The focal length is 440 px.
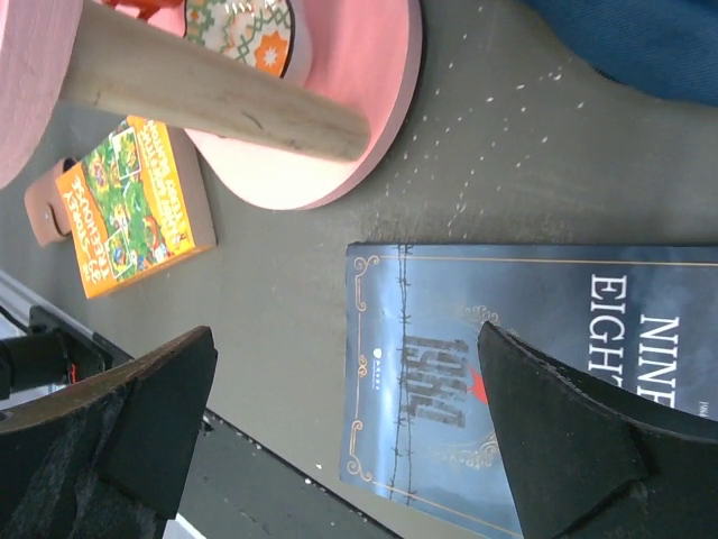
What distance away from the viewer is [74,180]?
0.44m

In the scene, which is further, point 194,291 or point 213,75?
point 194,291

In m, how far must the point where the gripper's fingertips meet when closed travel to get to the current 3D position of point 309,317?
0.17

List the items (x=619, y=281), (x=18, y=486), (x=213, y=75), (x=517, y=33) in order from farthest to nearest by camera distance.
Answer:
(x=517, y=33), (x=619, y=281), (x=213, y=75), (x=18, y=486)

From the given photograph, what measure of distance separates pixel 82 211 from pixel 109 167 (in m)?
0.07

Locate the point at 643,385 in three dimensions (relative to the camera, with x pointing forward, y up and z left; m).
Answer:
(0.186, -0.048, -0.121)

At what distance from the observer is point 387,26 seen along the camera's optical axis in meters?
0.23

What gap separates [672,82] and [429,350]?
0.16 m

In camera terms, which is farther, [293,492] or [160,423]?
[293,492]

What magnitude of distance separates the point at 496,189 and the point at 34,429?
215 millimetres

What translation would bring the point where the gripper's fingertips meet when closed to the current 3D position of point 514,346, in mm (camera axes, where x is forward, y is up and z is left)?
(-31, 0, -46)

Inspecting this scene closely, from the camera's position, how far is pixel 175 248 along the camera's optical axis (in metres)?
0.36

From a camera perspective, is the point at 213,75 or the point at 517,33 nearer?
the point at 213,75

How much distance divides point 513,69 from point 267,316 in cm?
23.1

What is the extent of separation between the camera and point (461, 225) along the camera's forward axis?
243mm

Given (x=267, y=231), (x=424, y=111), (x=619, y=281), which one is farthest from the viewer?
(x=267, y=231)

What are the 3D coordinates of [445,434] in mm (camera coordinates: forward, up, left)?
(235, -86, -47)

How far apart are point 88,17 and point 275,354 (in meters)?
0.25

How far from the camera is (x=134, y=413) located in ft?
0.31

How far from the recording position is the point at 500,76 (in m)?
0.22

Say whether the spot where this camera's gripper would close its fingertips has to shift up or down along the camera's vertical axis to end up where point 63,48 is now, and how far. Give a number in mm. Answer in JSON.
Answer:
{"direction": "up", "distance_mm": 77}

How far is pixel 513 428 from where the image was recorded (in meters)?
0.12

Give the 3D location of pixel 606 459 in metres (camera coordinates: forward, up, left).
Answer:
(0.073, -0.031, -0.042)

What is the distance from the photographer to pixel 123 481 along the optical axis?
90mm

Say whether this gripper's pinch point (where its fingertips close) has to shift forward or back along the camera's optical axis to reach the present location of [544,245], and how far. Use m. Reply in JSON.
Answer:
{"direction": "forward", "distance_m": 0.056}

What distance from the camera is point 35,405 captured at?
0.08 m

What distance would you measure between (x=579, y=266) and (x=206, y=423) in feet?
1.09
